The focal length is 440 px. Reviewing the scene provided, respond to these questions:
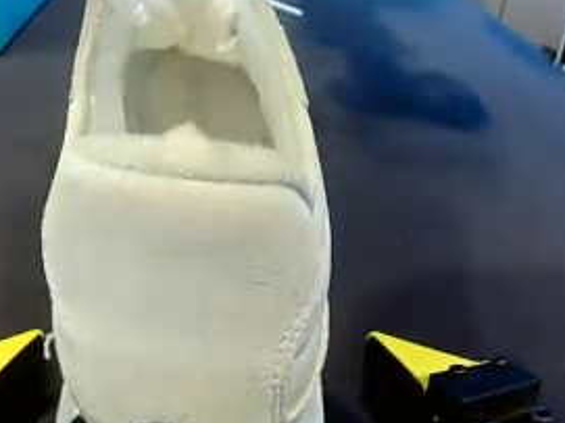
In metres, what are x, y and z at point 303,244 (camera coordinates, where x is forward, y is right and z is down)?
(0.064, 0.003, 0.005)

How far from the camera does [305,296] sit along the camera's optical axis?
0.069 m

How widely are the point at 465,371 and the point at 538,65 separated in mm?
498

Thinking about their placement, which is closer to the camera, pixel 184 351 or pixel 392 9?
pixel 184 351

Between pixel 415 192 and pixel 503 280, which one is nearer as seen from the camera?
pixel 503 280

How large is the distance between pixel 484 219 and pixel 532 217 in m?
0.040

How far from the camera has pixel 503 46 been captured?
1.556 feet

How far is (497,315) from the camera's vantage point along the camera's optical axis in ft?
0.622

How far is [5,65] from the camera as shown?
329mm

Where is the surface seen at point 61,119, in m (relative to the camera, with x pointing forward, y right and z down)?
(0.270, -0.150, -0.062)

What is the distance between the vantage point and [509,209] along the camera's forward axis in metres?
0.247

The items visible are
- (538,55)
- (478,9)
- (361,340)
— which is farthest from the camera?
(478,9)

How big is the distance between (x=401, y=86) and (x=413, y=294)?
212mm

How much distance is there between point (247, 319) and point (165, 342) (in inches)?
0.52

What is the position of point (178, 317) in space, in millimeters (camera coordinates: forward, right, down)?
(62, -15, 16)

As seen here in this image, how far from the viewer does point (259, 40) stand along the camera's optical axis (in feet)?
0.446

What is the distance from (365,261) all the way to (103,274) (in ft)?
0.535

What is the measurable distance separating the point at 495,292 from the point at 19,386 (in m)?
0.203

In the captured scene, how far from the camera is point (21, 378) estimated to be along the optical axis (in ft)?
0.265

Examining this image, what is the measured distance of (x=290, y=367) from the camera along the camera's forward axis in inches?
2.98

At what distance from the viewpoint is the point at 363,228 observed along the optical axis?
225 millimetres

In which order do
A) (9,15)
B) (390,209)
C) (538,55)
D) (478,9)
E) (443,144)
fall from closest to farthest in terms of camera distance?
1. (390,209)
2. (443,144)
3. (9,15)
4. (538,55)
5. (478,9)

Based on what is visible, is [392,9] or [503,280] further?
[392,9]
